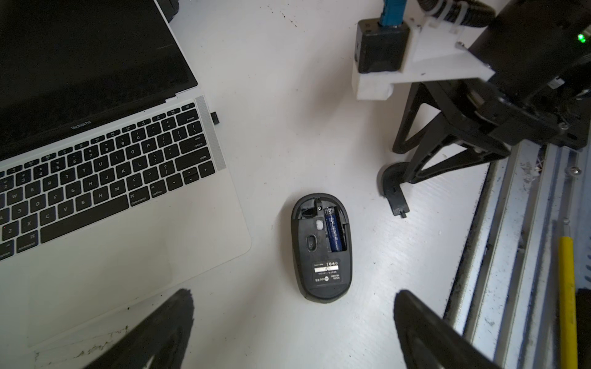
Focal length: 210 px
[request] Looking at the black mouse located at <321, 249>, how wide is it, in cm? A rough figure will do.
[reply] 6 centimeters
[request] Give the depth of the wireless mouse receiver located at <215, 118> relative to the camera. Give it in cm. A rough figure will do.
[reply] 26 centimeters
[request] For the laptop located at <96, 160> and the black mouse located at <321, 249>, whose distance to the camera is larger?
[reply] the laptop
